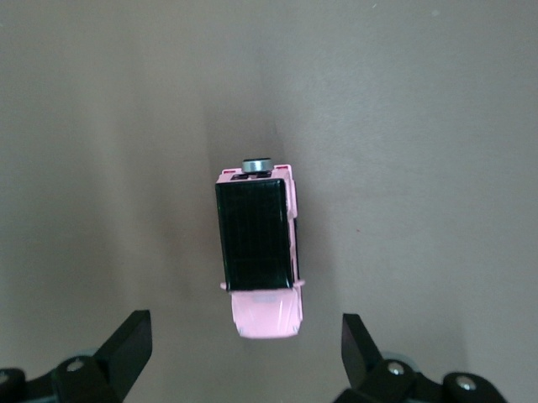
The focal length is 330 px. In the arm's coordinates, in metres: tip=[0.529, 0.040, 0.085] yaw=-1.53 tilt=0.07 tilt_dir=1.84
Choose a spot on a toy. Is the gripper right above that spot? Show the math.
Toy: at (256, 201)
Going straight down, the gripper lands at: (256, 295)
Gap right in the image ≈ 0.002 m
Gap up in the image ≈ 0.057 m
Image right, in the arm's axes = (cos(yaw), sin(yaw)) = (cos(-1.53), sin(-1.53)) = (0.041, -0.999)
Image up, in the arm's axes = (-sin(yaw), cos(yaw)) = (0.999, 0.041)
Move = gap right × image right + gap up × image up = 0.002 × (0.041, -0.999) + 0.057 × (0.999, 0.041) = (0.057, 0.000) m
New position = tip + move = (0.529, 0.040) + (0.057, 0.000) = (0.586, 0.040) m
Distance to move = √(0.057² + 0.000²) = 0.057 m
Lined up (within 0.02 m)? 0.057 ≥ 0.02, so no
